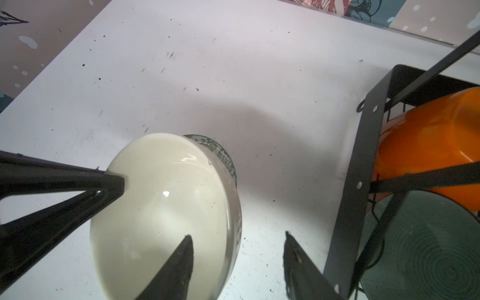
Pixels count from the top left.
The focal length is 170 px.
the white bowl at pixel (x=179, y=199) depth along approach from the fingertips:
0.056 metres.
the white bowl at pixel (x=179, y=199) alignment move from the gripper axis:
0.053 metres to the left / 0.021 metres down.
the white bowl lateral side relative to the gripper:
Left.
